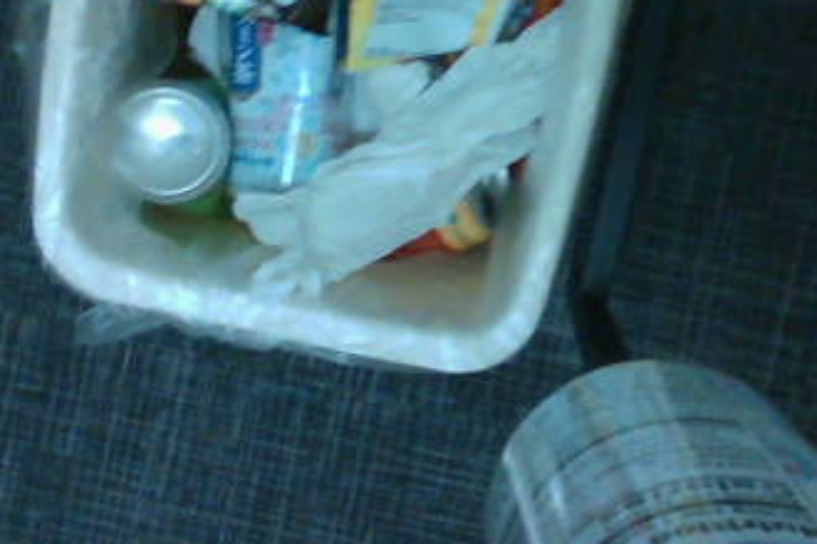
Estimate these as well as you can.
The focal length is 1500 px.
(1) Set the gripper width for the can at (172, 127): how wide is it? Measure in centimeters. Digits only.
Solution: 5.0
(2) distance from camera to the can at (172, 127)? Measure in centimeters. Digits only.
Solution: 64.9
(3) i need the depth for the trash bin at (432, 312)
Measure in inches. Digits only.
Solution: 24.9
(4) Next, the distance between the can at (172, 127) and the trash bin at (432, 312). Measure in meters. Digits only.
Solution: 0.139
